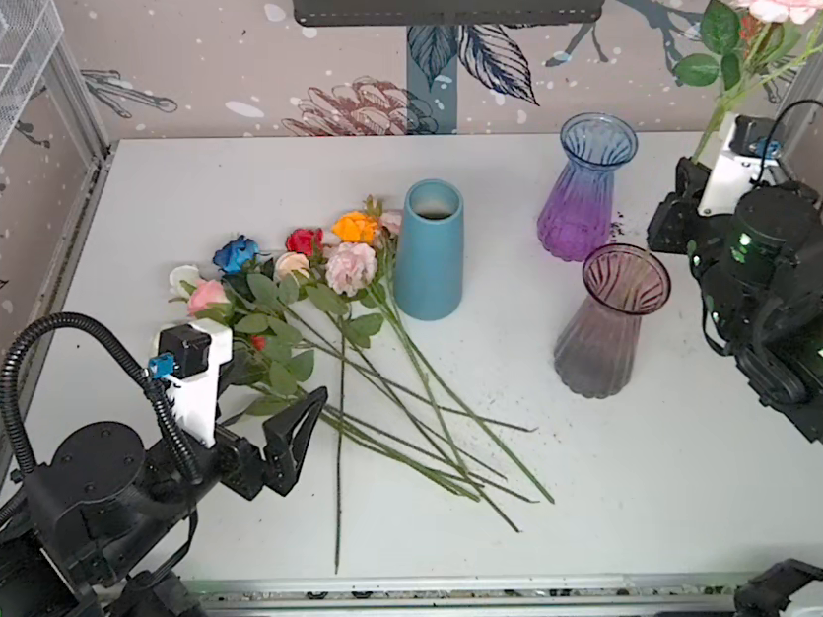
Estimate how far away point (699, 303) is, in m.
1.047
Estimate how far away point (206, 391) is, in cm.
54.4
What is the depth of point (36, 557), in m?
0.488
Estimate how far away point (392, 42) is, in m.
1.154
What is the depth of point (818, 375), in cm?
50.2
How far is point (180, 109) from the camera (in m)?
1.251
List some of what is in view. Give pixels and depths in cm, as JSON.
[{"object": "cream peach artificial rose", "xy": [289, 262], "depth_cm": 103.6}, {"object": "orange artificial rose", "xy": [359, 227], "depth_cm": 107.1}, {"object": "blue artificial rose", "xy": [236, 254], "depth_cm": 102.5}, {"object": "red artificial rose", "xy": [300, 240], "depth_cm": 106.9}, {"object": "teal ceramic vase", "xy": [432, 237], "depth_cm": 88.5}, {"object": "white artificial rose", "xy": [182, 278], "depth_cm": 99.3}]
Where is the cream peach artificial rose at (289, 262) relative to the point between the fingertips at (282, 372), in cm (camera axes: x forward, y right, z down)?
38.8, -5.5, -6.6
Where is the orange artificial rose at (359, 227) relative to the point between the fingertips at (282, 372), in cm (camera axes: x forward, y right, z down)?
42.3, 4.4, -11.7
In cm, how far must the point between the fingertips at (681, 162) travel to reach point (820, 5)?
20.1
